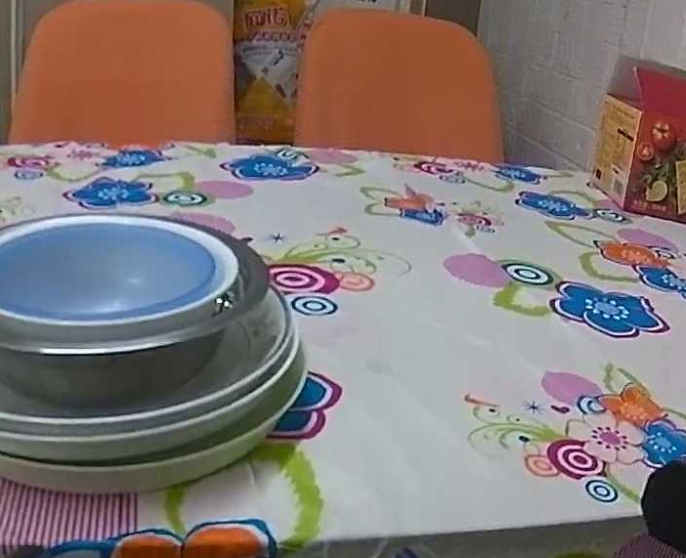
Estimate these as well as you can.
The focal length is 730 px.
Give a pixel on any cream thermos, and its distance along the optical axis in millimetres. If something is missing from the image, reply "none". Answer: none
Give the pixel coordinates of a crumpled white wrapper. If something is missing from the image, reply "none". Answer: none
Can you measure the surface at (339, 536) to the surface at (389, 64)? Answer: about 1069 mm
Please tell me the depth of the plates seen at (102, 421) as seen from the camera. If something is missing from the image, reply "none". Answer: about 228 mm
